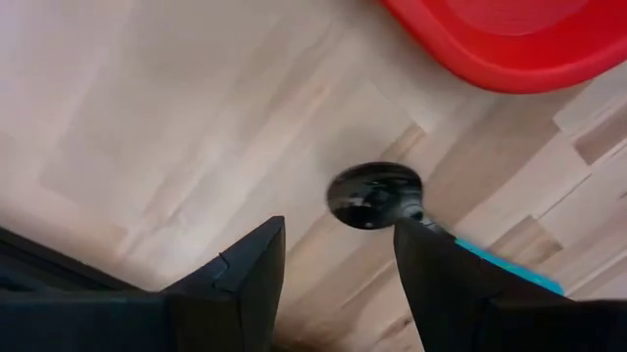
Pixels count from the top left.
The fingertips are 6.2cm off the tabletop.
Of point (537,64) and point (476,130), point (476,130) is lower.
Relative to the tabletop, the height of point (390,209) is 1.6cm.
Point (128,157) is 0.0cm above the tabletop.
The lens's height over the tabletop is 15.0cm.
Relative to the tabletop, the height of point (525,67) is 2.2cm.
